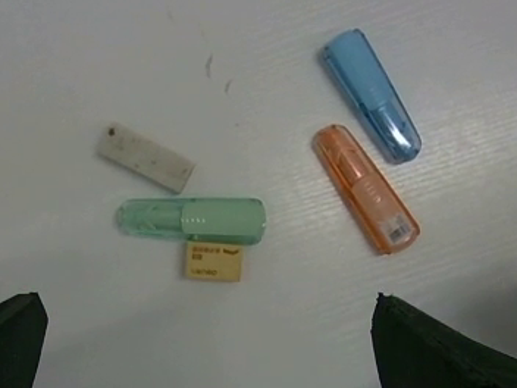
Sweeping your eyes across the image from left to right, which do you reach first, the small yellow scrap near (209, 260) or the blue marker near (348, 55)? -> the small yellow scrap
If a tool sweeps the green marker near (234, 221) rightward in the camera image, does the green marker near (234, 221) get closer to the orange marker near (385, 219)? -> yes
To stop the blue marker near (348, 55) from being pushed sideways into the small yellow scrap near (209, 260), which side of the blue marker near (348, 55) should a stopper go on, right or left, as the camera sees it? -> left
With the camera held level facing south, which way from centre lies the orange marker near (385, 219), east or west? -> west
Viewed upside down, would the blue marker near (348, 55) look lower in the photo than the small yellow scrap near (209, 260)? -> yes
